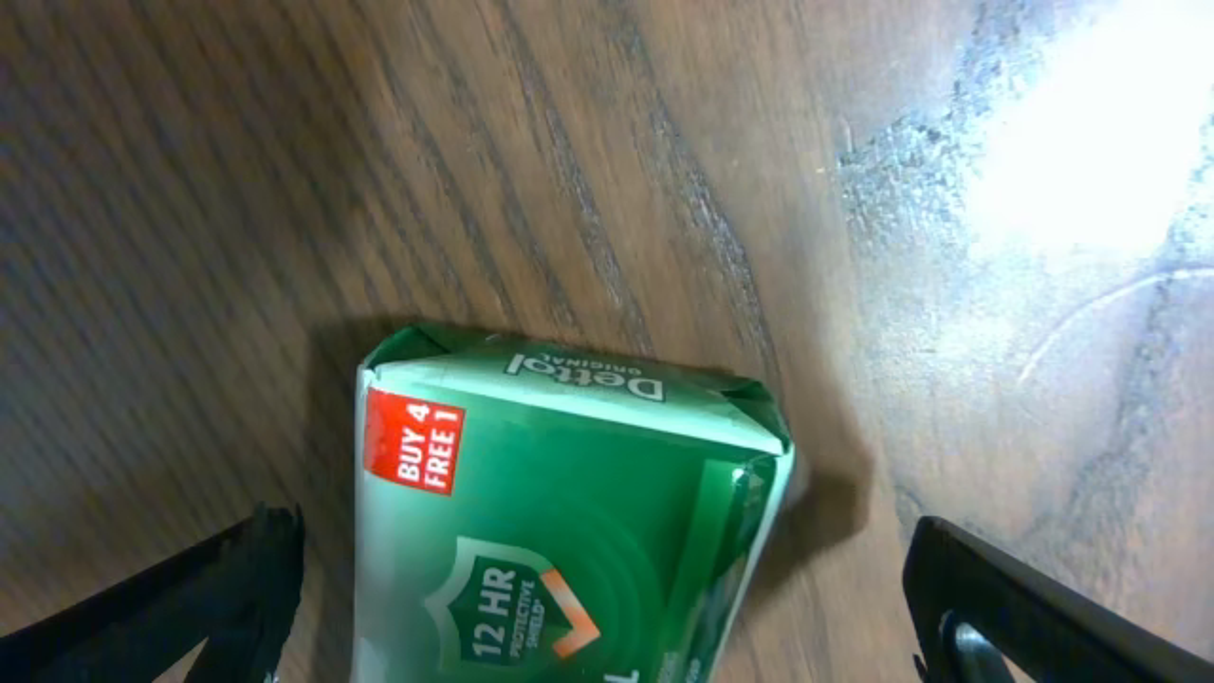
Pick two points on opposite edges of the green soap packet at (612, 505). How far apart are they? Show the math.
True size ≈ 5.3 cm
Endpoints: (357, 503), (776, 507)
Size in pixels = √((776 − 357)² + (507 − 503)²) = 419 px
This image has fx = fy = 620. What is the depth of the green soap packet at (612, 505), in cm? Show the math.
Distance = focal length × true size ÷ size in pixels = 620 × 5.3 ÷ 419 = 7.8 cm
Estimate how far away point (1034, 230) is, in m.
0.089
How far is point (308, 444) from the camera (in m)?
0.106
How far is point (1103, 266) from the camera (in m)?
0.090
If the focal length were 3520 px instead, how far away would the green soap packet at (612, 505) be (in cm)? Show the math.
Distance = focal length × true size ÷ size in pixels = 3520 × 5.3 ÷ 419 = 44.5 cm
